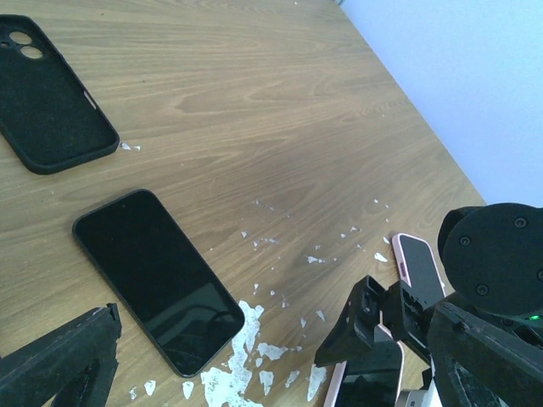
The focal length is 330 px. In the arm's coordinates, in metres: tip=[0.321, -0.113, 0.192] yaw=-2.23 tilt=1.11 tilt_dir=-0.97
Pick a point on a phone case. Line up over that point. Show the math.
Phone case: pixel (53, 125)
Where the gripper would land: (136, 382)
Gap right in the image ~ -0.106 m
Gap up in the image ~ 0.184 m
Image right, in the arm's axes = (cos(yaw), sin(yaw)) = (cos(-2.23), sin(-2.23)) = (-0.612, -0.790)
Image up, in the arm's axes = (-sin(yaw), cos(yaw)) = (0.790, -0.612)
Move = gap right * image right + gap up * image up = -0.106 * (-0.612, -0.790) + 0.184 * (0.790, -0.612) = (0.210, -0.029) m
Target = tip + move = (0.321, -0.113) + (0.210, -0.029) = (0.531, -0.142) m
Distance to move = sqrt(0.210**2 + (-0.029)**2) = 0.212 m
Lined up before the move (within 0.02 m)? 0.212 >= 0.02, so no
